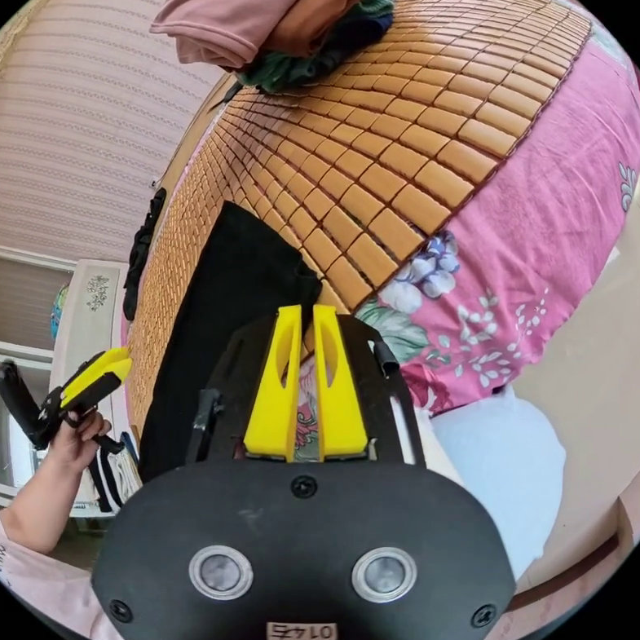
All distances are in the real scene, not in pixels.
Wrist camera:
The straight-line distance between the spot at pixel [306, 300] and the spot at pixel [428, 135] is 151 millimetres.
Of the spot at pixel [428, 135] and the spot at pixel [123, 220], the one nearer the lens is the spot at pixel [428, 135].
In camera coordinates, the spot at pixel [297, 187] has a depth of 195 millimetres.
Along the camera's viewing axis, the spot at pixel [348, 218] is 154 millimetres out.
The spot at pixel [306, 300] is at a depth of 171 millimetres.
Of the two, the spot at pixel [505, 355] and the spot at pixel [234, 139], the one nearest the camera is the spot at pixel [505, 355].
As the crow flies, the spot at pixel [348, 218] to the spot at pixel [123, 220] is 1993 millimetres.
